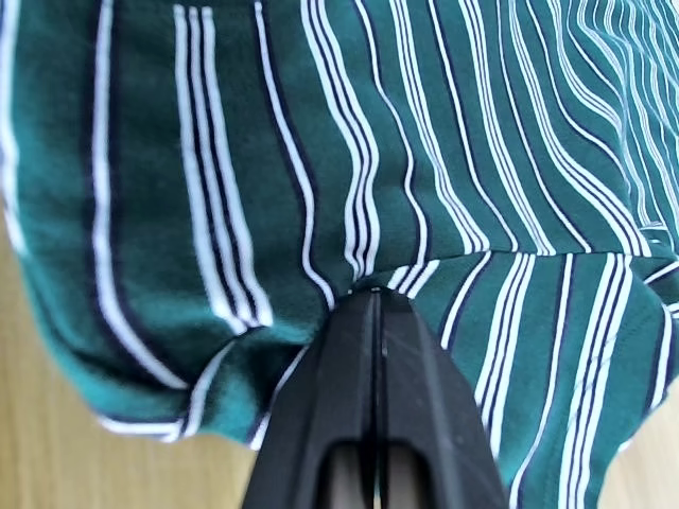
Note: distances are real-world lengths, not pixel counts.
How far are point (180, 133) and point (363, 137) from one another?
0.182ft

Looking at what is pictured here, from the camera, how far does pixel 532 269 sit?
12.4cm

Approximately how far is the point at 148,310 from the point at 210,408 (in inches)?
1.15

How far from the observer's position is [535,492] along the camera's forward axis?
0.11m

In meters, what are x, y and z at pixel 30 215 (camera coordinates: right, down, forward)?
(-0.082, -0.015, 0.083)

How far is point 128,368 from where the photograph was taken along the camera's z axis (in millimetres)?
81

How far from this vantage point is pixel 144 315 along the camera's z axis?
8.1 centimetres

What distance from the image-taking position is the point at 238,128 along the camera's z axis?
0.09m

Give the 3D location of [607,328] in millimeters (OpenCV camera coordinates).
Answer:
(104, 22, 127)

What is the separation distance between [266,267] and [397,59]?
0.10 metres

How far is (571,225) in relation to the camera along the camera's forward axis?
145 mm

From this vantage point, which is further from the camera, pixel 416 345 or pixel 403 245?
pixel 403 245

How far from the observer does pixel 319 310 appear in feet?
0.28

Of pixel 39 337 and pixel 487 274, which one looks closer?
pixel 39 337

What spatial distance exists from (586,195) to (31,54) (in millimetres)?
217

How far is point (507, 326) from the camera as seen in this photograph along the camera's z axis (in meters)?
0.11

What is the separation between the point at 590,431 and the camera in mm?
121

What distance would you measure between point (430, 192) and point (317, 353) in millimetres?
78

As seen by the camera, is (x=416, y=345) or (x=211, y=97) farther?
(x=211, y=97)

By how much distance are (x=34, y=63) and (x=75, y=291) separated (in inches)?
2.60

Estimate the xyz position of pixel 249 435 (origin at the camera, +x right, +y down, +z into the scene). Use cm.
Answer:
(-2.4, 4.1, 8.1)
